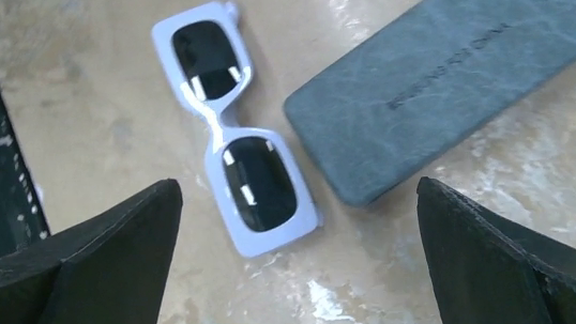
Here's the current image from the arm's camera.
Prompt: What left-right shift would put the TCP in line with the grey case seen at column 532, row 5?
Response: 0.111 m to the right

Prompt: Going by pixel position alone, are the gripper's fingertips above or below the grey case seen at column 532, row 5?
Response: below

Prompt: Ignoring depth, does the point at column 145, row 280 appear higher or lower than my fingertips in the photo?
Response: lower

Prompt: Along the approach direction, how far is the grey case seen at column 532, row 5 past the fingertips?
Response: 0.108 m

